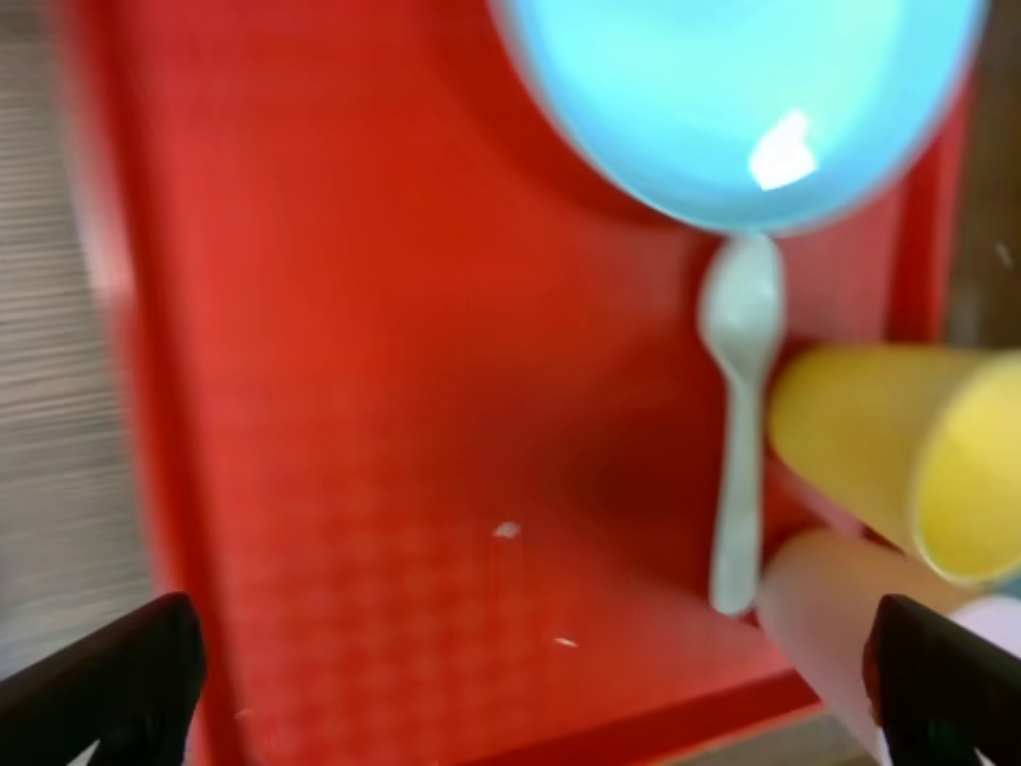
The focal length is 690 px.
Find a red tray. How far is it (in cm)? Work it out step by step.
Position in the image: (424, 381)
Endpoints: (135, 426), (691, 309)
Span in the image = sqrt((691 - 135)^2 + (426 - 309)^2) = 568 px
Physical span ≈ 18.9 cm
Distance = focal length * physical span / span in the image = 690 * 18.9 / 568 = 23.0 cm
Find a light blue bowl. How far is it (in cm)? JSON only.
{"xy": [749, 107], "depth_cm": 24.8}
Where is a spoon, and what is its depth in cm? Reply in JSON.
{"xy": [741, 322], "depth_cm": 26.0}
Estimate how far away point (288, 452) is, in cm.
22.5
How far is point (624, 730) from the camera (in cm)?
29.4
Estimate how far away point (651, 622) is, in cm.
28.9
